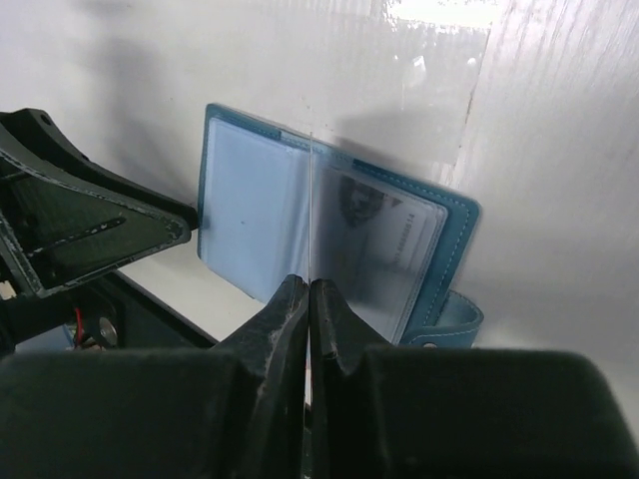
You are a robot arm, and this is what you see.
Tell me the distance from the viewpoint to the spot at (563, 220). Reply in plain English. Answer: That's 13.7 centimeters.
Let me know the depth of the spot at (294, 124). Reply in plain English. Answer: Estimated at 19.2 centimeters.
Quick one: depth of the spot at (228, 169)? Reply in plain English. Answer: Maybe 21.4 centimeters.
